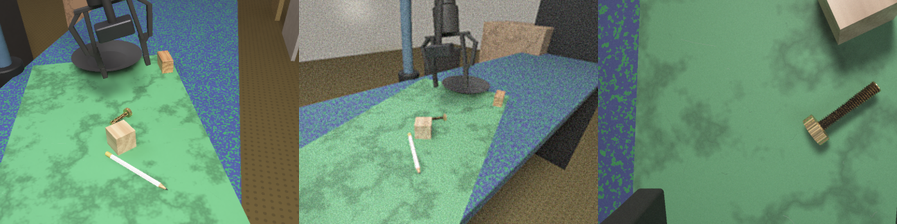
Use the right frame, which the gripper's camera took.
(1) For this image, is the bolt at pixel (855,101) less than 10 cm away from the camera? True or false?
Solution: False
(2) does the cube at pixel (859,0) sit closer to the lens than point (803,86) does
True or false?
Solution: True
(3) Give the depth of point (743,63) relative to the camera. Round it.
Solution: About 18 cm
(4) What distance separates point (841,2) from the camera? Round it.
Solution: About 13 cm
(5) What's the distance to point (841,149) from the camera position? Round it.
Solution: About 16 cm
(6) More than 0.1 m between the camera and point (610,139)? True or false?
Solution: True
